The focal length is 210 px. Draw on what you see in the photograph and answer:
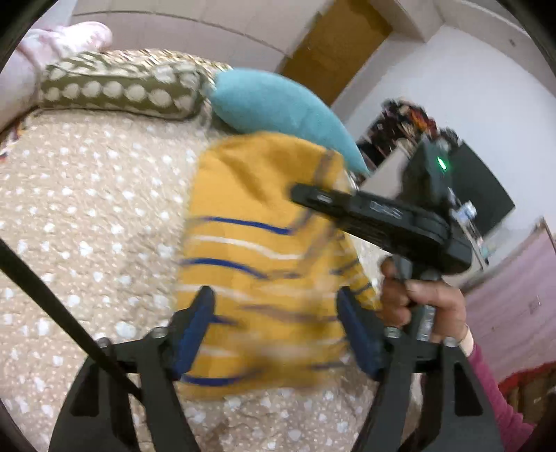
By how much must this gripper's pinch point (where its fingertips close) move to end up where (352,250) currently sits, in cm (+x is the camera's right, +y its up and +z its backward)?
(12.1, 0.8, -19.2)

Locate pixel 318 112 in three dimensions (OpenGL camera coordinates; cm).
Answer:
(10.0, 28.4, -44.0)

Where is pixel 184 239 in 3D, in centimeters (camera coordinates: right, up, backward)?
(-10.7, -0.7, -23.3)

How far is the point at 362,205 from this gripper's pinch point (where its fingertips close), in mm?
78

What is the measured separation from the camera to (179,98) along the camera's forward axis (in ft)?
1.010

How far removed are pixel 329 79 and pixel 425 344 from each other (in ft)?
10.643

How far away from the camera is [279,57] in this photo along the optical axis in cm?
148.8

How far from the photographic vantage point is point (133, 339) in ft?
0.464

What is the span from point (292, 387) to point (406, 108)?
2.309 meters

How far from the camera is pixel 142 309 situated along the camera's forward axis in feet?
0.535

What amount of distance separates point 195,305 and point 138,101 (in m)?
0.397

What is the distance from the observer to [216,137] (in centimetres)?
38.1

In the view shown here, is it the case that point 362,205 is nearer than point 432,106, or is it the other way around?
point 362,205

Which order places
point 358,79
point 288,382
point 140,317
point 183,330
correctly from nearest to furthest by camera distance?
point 183,330 → point 140,317 → point 288,382 → point 358,79

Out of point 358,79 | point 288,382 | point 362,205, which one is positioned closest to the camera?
point 362,205

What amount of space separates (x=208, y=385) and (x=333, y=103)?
136.46 inches

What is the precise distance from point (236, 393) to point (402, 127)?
7.408 feet

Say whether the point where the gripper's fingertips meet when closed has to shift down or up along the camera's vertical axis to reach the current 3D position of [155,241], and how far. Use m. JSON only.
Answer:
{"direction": "up", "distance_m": 0.026}

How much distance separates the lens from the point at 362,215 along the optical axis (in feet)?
0.430

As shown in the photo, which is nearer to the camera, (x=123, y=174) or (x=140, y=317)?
(x=140, y=317)

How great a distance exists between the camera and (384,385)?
0.049 meters

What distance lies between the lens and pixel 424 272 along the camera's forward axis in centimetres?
14.3

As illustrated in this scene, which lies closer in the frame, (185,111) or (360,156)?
(185,111)

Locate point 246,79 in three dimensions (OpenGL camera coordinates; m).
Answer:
(-0.062, 0.320, -0.357)

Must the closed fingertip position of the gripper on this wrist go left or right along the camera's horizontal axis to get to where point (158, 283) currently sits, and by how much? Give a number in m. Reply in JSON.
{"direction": "left", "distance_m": 0.118}

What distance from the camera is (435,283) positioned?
13.8 centimetres

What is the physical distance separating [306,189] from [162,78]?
1.153 feet
